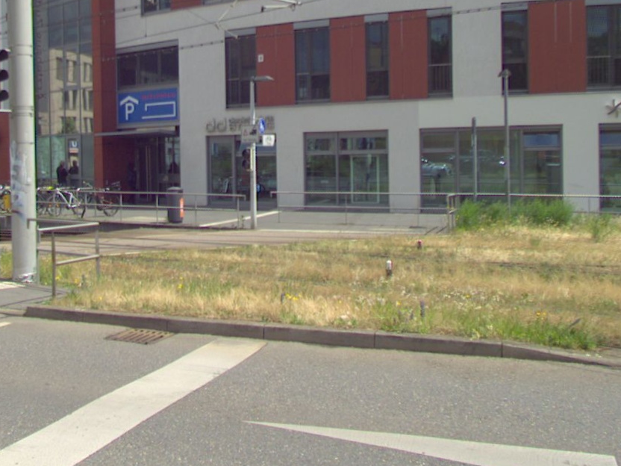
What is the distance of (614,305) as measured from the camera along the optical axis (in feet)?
29.4

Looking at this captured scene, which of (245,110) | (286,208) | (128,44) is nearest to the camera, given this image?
(286,208)

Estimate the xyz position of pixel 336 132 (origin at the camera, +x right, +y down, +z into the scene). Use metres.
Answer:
(0.86, -3.45, 26.62)

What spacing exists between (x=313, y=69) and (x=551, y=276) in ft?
56.3

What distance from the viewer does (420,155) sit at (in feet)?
85.6

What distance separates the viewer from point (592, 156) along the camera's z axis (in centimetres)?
2539

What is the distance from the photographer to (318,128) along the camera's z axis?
26.8 meters

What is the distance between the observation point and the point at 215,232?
20245 millimetres

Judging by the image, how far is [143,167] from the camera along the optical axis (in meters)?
32.0

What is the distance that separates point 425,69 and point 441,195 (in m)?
6.12

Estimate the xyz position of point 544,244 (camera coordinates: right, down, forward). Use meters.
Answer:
(4.31, 0.17, 15.24)

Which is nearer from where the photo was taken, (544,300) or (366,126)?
(544,300)

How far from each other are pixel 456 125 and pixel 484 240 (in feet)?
34.5

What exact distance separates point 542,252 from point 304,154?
13.5 meters

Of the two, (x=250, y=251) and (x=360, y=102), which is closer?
(x=250, y=251)

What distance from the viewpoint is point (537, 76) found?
83.0 feet

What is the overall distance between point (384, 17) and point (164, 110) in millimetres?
9309

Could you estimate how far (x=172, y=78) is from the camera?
29.1 m

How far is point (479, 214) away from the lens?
736 inches

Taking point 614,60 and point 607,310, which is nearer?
point 607,310

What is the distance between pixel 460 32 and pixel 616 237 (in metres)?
10.3

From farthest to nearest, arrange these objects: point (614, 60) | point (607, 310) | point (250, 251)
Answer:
point (614, 60) > point (250, 251) > point (607, 310)

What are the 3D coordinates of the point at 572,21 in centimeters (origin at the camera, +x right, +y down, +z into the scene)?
(812, -657, 2506)
